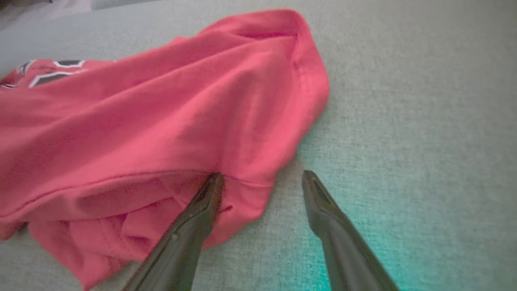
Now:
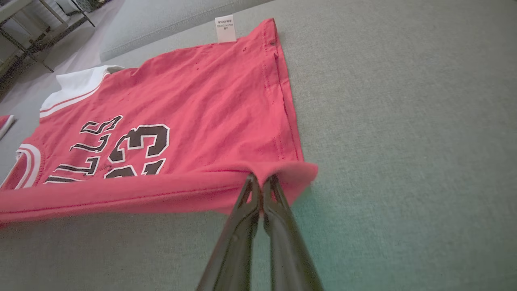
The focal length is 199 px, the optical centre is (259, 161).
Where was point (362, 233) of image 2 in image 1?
out of view
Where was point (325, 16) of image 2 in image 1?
[464, 45]
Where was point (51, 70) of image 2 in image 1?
[50, 1]
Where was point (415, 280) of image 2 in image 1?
out of view
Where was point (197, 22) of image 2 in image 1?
out of view
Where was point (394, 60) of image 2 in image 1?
out of view
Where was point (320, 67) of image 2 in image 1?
[475, 168]
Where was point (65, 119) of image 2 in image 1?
out of view
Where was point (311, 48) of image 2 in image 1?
[450, 110]
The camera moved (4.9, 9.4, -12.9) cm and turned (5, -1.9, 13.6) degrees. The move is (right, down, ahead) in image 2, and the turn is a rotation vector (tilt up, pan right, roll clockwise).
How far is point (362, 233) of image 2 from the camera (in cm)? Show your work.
Same point in image 1: out of view, so can't triangulate
Estimated depth: about 15.4 cm
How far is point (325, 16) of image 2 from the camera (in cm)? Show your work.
Same point in image 1: (464, 45)
Lens distortion: too large to triangulate
Estimated depth: about 28.2 cm
